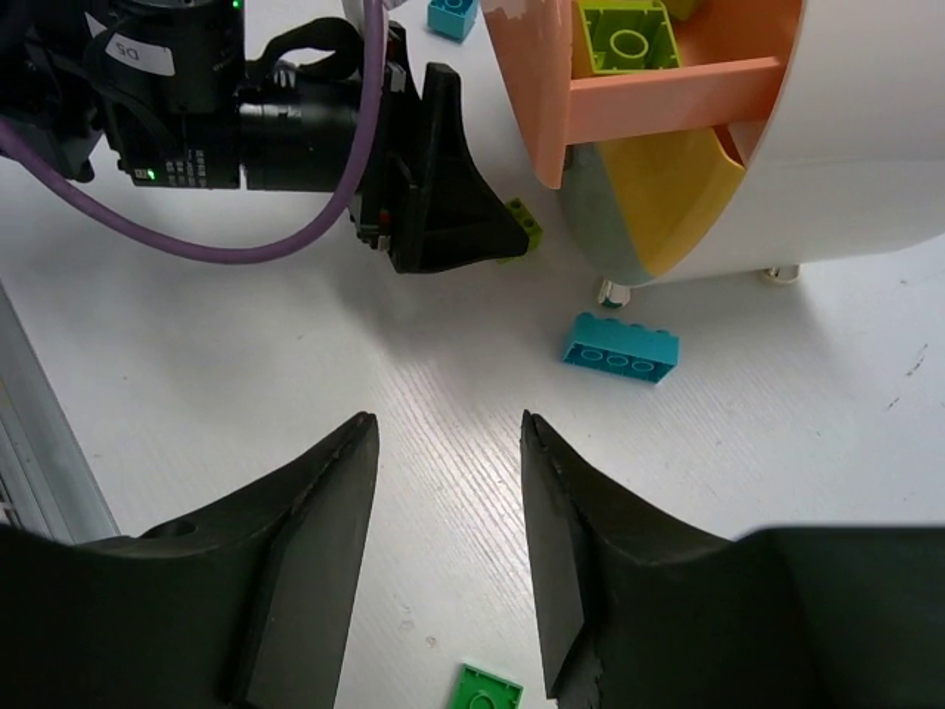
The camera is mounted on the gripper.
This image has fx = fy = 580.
Prompt: In the photo, does the green lego at (480, 683) appear to the left of the hand?
Response: nope

